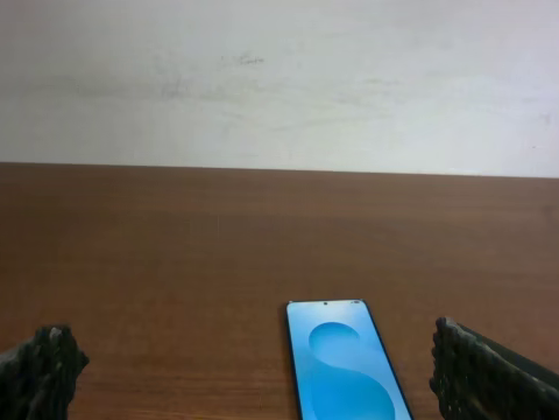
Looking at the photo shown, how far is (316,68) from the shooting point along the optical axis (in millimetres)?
557

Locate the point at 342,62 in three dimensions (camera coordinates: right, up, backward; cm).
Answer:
(9.1, 21.4, -55.3)

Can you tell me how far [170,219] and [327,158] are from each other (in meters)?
0.279

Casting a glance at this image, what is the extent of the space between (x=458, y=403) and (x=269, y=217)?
408 millimetres

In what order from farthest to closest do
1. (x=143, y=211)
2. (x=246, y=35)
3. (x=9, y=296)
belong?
1. (x=246, y=35)
2. (x=143, y=211)
3. (x=9, y=296)

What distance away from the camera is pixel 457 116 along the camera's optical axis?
58.3 centimetres

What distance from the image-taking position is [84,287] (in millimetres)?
357

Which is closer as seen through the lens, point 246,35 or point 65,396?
point 65,396

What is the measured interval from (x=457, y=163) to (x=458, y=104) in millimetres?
96

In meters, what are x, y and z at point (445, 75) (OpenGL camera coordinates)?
(0.239, 0.194, -0.557)

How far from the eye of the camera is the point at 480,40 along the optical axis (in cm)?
53.3

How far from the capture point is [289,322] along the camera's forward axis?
1.087 feet

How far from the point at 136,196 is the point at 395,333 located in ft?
1.249

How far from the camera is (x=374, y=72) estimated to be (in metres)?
0.558

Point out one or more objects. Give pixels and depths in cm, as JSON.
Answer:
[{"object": "pale wall", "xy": [270, 81], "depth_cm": 56.6}]

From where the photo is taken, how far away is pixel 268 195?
54.8cm

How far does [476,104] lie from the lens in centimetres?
57.4

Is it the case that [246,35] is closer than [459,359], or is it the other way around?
[459,359]
